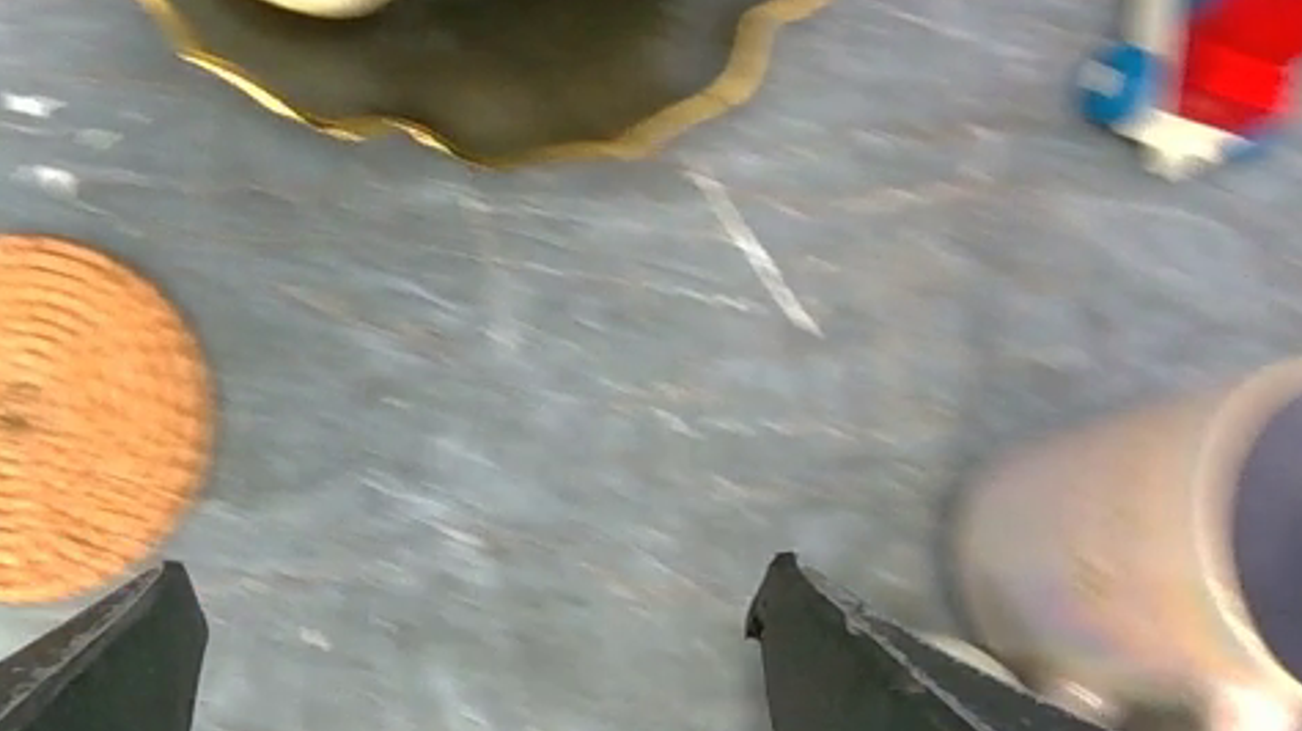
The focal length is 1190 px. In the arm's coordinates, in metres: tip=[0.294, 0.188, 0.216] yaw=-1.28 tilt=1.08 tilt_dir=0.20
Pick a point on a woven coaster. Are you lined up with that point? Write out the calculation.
Woven coaster: at (15, 410)
Where the gripper would land if it went straight down: (370, 643)
Offset right in the picture ≈ -0.104 m
Offset up in the picture ≈ 0.065 m
Picture right, in the arm's axes = (cos(yaw), sin(yaw)) = (cos(-1.28), sin(-1.28)) = (0.287, -0.958)
Picture up, in the arm's axes = (-sin(yaw), cos(yaw)) = (0.958, 0.287)
Move = offset right × picture right + offset up × picture up = -0.104 × (0.287, -0.958) + 0.065 × (0.958, 0.287) = (0.032, 0.118) m
Target = tip + move = (0.294, 0.188) + (0.032, 0.118) = (0.326, 0.306) m
Distance to move = √(0.032² + 0.118²) = 0.122 m
Lined up (within 0.02 m)? 0.122 ≥ 0.02, so no
